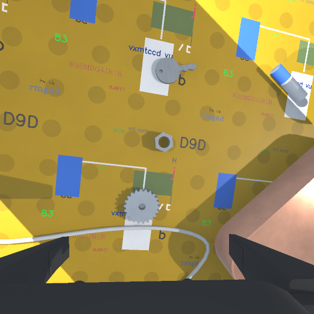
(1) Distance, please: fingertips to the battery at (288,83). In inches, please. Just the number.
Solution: 9.2
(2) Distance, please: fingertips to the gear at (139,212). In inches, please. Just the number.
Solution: 3.5
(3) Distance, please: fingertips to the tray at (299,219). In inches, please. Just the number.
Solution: 9.0
